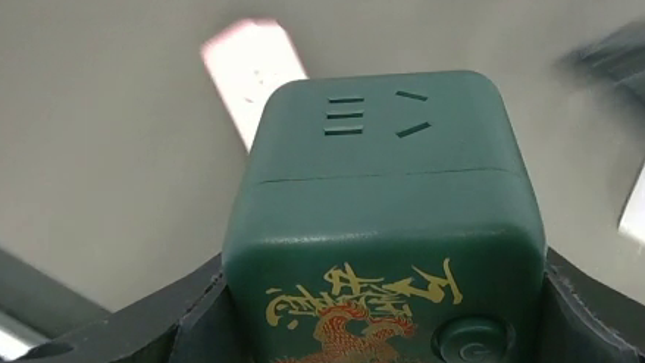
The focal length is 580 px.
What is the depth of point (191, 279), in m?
0.108
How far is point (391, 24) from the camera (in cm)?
37.7
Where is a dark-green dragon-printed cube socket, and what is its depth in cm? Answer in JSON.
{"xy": [385, 249], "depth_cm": 9.6}
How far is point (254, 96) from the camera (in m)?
0.333
